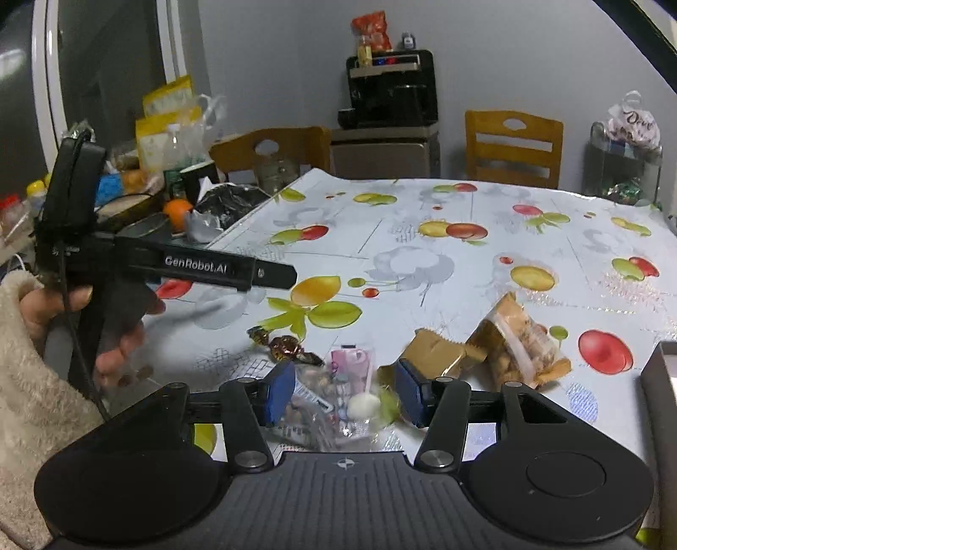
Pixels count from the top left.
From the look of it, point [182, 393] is 0.081 m from the camera.
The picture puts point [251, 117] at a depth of 1.192 m.
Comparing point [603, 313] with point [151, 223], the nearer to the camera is point [603, 313].
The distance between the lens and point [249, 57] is 1.064 m.
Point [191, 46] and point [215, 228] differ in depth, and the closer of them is point [215, 228].
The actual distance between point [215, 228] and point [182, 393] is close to 0.463 m.
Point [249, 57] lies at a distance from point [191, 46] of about 0.286 m.
